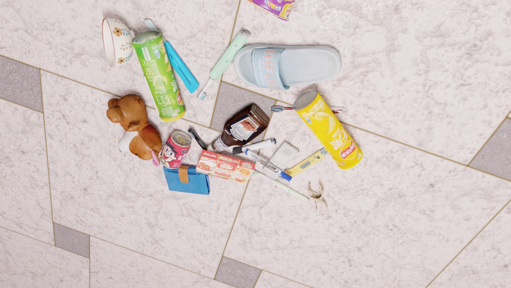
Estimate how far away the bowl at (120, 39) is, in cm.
87.5
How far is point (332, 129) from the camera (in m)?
0.849
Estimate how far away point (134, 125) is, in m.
0.930
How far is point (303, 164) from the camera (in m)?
0.987
